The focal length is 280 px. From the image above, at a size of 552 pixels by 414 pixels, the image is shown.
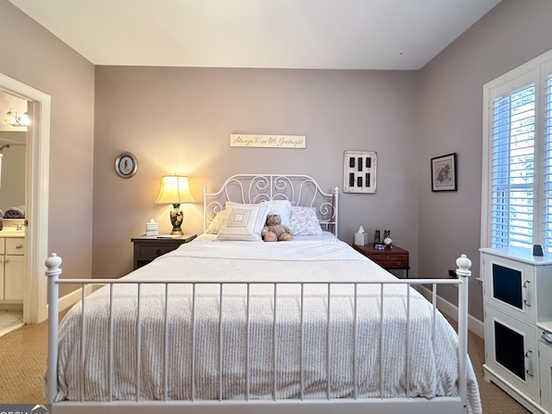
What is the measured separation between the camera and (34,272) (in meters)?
2.72

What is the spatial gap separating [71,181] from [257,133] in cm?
209

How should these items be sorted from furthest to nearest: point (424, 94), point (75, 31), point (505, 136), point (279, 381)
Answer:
point (424, 94), point (75, 31), point (505, 136), point (279, 381)

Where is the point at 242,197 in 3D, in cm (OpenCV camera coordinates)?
(-40, -11, 345)

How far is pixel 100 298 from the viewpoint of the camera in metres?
1.32

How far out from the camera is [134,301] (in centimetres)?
130

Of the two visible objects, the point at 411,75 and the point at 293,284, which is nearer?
the point at 293,284

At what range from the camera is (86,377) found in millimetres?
1225

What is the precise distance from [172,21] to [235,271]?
7.51ft

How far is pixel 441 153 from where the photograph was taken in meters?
2.97

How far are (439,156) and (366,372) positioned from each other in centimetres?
256

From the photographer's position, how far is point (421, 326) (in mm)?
1229

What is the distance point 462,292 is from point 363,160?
233 centimetres

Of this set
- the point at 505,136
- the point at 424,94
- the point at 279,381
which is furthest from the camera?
the point at 424,94

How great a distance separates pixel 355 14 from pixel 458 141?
59.6 inches

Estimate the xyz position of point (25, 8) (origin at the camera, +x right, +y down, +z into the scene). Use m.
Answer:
(-2.11, -1.67, 2.43)

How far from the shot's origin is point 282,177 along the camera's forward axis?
3.41 meters

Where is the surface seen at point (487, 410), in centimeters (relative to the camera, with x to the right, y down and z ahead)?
(120, 115, 160)

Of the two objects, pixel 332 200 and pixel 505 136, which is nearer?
pixel 505 136

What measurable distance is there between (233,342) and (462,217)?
2.46 meters

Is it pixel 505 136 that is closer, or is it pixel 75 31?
pixel 505 136

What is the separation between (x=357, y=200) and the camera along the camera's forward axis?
3.44 meters

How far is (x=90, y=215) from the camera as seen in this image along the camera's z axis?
343 centimetres
